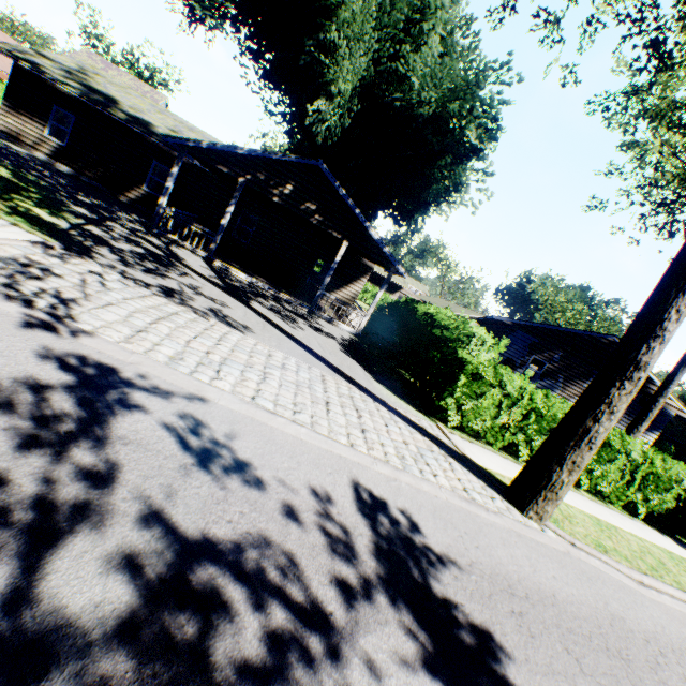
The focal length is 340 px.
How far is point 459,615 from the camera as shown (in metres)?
3.53

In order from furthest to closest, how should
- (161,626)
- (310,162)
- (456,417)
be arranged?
(310,162) > (456,417) > (161,626)

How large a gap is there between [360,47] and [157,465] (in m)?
23.5

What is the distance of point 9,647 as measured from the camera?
5.83 ft

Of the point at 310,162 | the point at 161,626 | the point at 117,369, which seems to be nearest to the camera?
the point at 161,626

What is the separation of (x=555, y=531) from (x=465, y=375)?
13.0 ft

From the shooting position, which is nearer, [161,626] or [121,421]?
[161,626]

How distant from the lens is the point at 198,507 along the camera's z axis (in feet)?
10.3

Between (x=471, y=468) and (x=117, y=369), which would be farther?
(x=471, y=468)

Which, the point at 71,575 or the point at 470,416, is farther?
the point at 470,416

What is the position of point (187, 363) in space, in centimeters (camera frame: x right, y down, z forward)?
(-247, 33, 543)

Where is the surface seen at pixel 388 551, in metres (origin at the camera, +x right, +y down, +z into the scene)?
(0.51, 2.35, 3.87)

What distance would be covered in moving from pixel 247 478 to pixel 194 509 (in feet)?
2.48

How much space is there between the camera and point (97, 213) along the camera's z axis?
12.3 metres

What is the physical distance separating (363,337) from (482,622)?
47.0ft

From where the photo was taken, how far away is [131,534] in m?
2.62

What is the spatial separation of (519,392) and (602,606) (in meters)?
5.44

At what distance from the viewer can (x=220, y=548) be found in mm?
2883

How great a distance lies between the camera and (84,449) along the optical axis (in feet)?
10.1

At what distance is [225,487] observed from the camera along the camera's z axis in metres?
3.53

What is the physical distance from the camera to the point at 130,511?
9.10ft

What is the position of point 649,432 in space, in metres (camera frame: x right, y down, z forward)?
(18.14, 5.30, 20.33)

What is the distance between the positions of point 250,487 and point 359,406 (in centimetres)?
414
